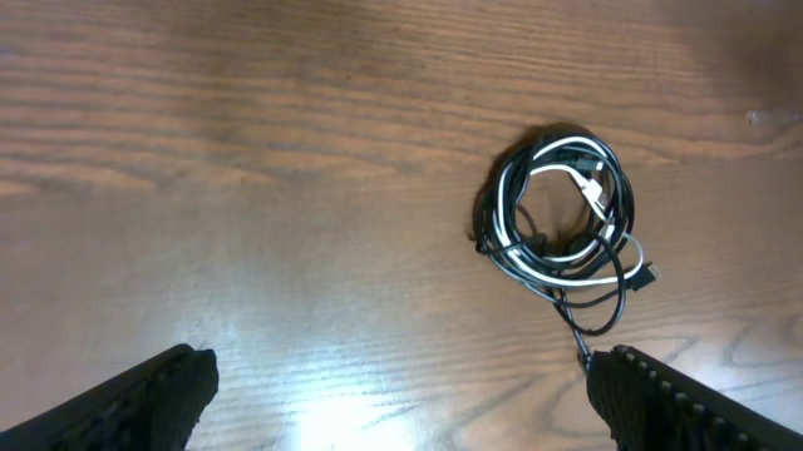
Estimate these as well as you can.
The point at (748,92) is 0.000 m above the table.
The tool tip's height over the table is 0.205 m.
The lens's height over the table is 0.294 m.
